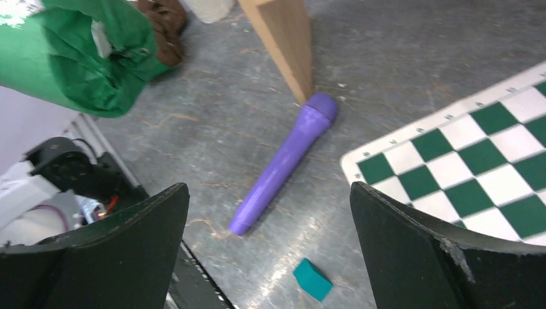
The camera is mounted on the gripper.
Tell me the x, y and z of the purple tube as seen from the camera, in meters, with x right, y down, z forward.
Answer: (0.066, -0.063, 0.383)
